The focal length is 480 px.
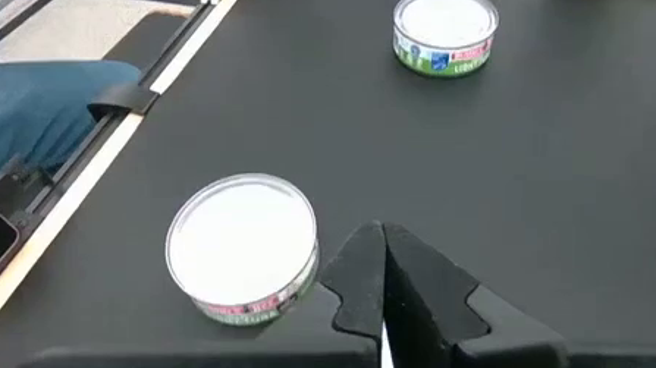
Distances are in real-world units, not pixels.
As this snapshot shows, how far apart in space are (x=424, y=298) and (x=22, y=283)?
0.316m

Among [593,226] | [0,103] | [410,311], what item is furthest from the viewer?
[0,103]

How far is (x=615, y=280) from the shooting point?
0.894ft

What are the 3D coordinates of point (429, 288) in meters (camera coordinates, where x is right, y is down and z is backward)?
(0.016, 0.016, -0.074)

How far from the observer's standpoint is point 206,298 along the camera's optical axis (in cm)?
25.4

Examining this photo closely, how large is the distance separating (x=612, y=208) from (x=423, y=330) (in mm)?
285

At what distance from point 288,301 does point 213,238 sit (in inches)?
2.20

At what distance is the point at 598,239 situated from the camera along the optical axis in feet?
0.949

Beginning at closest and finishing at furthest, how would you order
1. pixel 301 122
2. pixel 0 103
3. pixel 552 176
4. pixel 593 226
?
pixel 593 226
pixel 552 176
pixel 301 122
pixel 0 103

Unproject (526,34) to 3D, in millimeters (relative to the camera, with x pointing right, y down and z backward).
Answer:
(179, -135, -416)

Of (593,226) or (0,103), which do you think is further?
(0,103)

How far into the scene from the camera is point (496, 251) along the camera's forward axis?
0.952 feet

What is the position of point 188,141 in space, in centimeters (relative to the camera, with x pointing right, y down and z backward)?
(-10.8, -3.3, -36.9)

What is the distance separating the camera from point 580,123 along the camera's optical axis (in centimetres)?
34.7

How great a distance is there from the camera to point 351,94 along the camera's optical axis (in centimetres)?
38.5

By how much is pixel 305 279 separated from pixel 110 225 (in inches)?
5.84

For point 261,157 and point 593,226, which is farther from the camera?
point 261,157

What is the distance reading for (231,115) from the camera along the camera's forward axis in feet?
1.253

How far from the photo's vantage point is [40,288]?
30.2 centimetres

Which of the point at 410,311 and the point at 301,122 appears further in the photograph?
the point at 301,122

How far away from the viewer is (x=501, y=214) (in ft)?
1.003

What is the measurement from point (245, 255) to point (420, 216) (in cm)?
11.6

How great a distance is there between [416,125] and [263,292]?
0.585 ft
